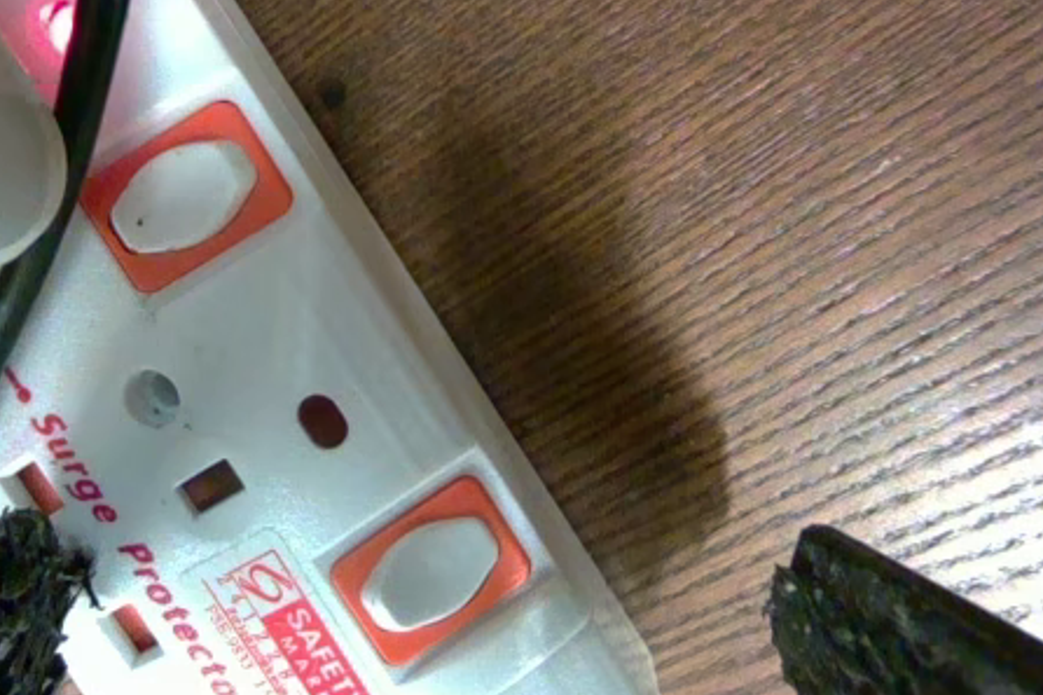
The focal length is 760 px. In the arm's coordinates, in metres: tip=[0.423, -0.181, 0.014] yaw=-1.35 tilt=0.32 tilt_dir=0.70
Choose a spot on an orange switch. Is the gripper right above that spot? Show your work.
Orange switch: pixel (426, 560)
Going straight down, the gripper lands at: (428, 557)
Error right in the picture ≈ 0.000 m
Error up in the picture ≈ 0.001 m
Picture right, in the arm's axes = (cos(yaw), sin(yaw)) = (cos(-1.35), sin(-1.35)) = (0.219, -0.976)
Picture up, in the arm's axes = (-sin(yaw), cos(yaw)) = (0.976, 0.219)
Move = error right · picture right + error up · picture up = 0.000 · (0.219, -0.976) + 0.001 · (0.976, 0.219) = (0.001, 0.000) m
Target = tip + move = (0.423, -0.181) + (0.001, 0.000) = (0.424, -0.181) m
Length of the move = √(0.001² + 0.000²) = 0.001 m
Lined up (within 0.02 m)? 0.001 < 0.02, so yes
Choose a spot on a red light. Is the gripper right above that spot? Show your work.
Red light: pixel (52, 22)
Going straight down, the gripper lands at: (428, 557)
Error right in the picture ≈ -0.044 m
Error up in the picture ≈ 0.064 m
Picture right, in the arm's axes = (cos(yaw), sin(yaw)) = (cos(-1.35), sin(-1.35)) = (0.219, -0.976)
Picture up, in the arm's axes = (-sin(yaw), cos(yaw)) = (0.976, 0.219)
Move = error right · picture right + error up · picture up = -0.044 · (0.219, -0.976) + 0.064 · (0.976, 0.219) = (0.053, 0.057) m
Target = tip + move = (0.423, -0.181) + (0.053, 0.057) = (0.476, -0.124) m
Length of the move = √(0.053² + 0.057²) = 0.078 m
Lined up (within 0.02 m)? 0.078 ≥ 0.02, so no
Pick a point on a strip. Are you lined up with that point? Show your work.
Strip: pixel (274, 398)
Going straight down, the gripper lands at: (428, 557)
Error right in the picture ≈ -0.018 m
Error up in the picture ≈ 0.020 m
Picture right, in the arm's axes = (cos(yaw), sin(yaw)) = (cos(-1.35), sin(-1.35)) = (0.219, -0.976)
Picture up, in the arm's axes = (-sin(yaw), cos(yaw)) = (0.976, 0.219)
Move = error right · picture right + error up · picture up = -0.018 · (0.219, -0.976) + 0.020 · (0.976, 0.219) = (0.016, 0.022) m
Target = tip + move = (0.423, -0.181) + (0.016, 0.022) = (0.439, -0.159) m
Length of the move = √(0.016² + 0.022²) = 0.027 m
Lined up (within 0.02 m)? 0.027 ≥ 0.02, so no
